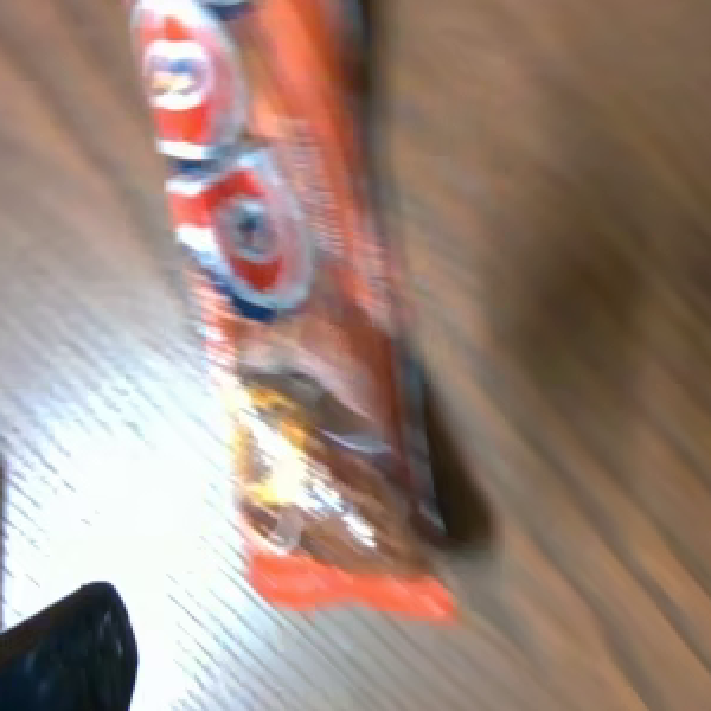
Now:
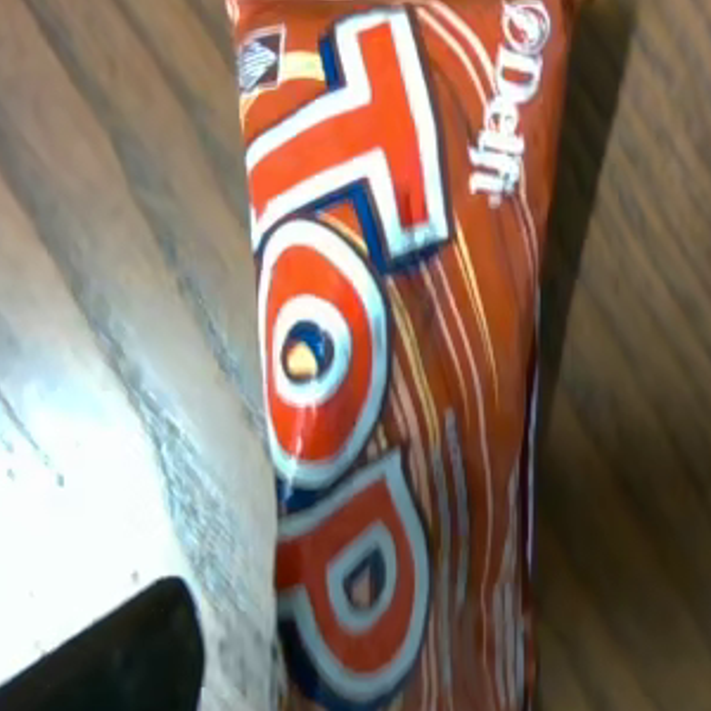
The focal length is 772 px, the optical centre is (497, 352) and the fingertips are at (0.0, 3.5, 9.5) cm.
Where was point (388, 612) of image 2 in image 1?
[272, 253]
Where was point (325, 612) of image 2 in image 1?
[226, 245]
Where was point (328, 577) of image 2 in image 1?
[224, 222]
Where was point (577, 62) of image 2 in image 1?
out of view
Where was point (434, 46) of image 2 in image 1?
out of view
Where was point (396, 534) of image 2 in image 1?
[275, 203]
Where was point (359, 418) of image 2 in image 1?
[221, 122]
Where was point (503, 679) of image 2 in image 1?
[379, 311]
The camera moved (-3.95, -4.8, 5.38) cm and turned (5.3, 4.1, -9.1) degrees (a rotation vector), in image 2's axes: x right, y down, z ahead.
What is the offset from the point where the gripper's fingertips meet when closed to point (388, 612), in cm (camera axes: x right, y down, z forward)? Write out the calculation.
In image 1: (272, 253)
Lens distortion: small
With the camera's turn undone = (272, 253) rotated by (-5.3, -4.1, 9.1) degrees = (227, 284)
Parallax in y = 284 - 612 = -328 px
Pixels from centre = 284 - 352 = -68 px
Depth = (focal length × move down - pixels from centre × move ahead) / parallax = (772 × (-4.8) - (-68) × 5.38) / (-328) = (-3705.6 - (-365.84)) / (-328) = -3339.76 / (-328) = 10.2 cm
Right of the camera = (x - centre x) × depth / focal length = (388 - 497) × 10.2 / 772 = -1.4 cm
Down from the camera = (y - centre y) × depth / focal length = (612 - 352) × 10.2 / 772 = 3.4 cm
From the fingertips = (right, down, depth) - fingertips = (-1.4, 3.4, 10.2) - (0.0, 3.5, 9.5) = (-1.4, -0.1, 0.7) cm
If I closed now, would that point be between the fingertips? maybe
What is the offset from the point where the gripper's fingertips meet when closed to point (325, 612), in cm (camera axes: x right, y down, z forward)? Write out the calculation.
In image 1: (226, 245)
Lens distortion: small
With the camera's turn undone = (226, 245) rotated by (-5.3, -4.1, 9.1) degrees = (181, 268)
Parallax in y = 268 - 612 = -344 px
Pixels from centre = 268 - 352 = -84 px
Depth = (focal length × move down - pixels from centre × move ahead) / parallax = (772 × (-4.8) - (-84) × 5.38) / (-344) = (-3705.6 - (-451.92)) / (-344) = -3253.68 / (-344) = 9.5 cm
Right of the camera = (x - centre x) × depth / focal length = (325 - 497) × 9.5 / 772 = -2.1 cm
Down from the camera = (y - centre y) × depth / focal length = (612 - 352) × 9.5 / 772 = 3.2 cm
From the fingertips = (right, down, depth) - fingertips = (-2.1, 3.2, 9.5) - (0.0, 3.5, 9.5) = (-2.1, -0.3, 0.0) cm
If I closed now, would that point be between the fingertips? maybe
